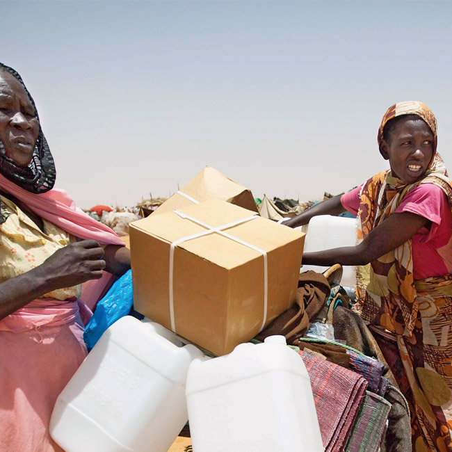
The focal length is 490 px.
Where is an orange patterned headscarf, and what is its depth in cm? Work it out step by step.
Pixel: (401, 256)
Endpoints: (408, 101), (410, 333)
Apparent size = √((410 - 408)² + (333 - 101)²) = 232 px
Physical size ≈ 60.9 cm
Depth = focal length · physical size / apparent size = 490 · 60.9 / 232 = 128.6 cm
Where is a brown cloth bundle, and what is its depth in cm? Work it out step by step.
Pixel: (300, 309)
Endpoints: (262, 340), (325, 277)
Apparent size = √((325 - 262)² + (340 - 277)²) = 89 px
Physical size ≈ 20.4 cm
Depth = focal length · physical size / apparent size = 490 · 20.4 / 89 = 112.3 cm
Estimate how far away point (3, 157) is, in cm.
98.4
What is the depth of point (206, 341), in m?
0.97
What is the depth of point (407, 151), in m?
1.24
